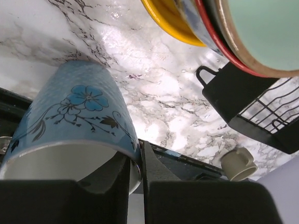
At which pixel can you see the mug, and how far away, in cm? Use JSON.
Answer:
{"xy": [77, 119], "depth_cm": 10.3}

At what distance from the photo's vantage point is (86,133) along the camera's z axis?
0.097 m

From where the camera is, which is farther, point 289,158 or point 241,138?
point 289,158

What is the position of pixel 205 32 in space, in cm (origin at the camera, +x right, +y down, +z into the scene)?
(2.0, -2.8, 7.3)

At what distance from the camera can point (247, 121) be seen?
12.78 inches

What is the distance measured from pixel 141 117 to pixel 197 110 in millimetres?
87

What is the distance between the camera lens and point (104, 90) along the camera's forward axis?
14.0 cm

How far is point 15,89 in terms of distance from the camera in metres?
0.178

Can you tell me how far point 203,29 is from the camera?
7.3cm

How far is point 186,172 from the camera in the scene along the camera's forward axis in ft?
1.509

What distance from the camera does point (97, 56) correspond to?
18.4 centimetres

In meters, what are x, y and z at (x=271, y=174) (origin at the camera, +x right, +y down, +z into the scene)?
(0.447, 0.227, 0.740)

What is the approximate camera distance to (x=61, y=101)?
11.5cm

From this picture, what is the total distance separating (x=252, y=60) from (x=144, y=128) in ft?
0.719

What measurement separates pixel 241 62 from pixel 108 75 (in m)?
0.124

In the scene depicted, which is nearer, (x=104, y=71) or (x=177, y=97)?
(x=104, y=71)

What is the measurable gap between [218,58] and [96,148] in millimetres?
169

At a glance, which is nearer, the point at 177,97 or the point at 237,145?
the point at 177,97
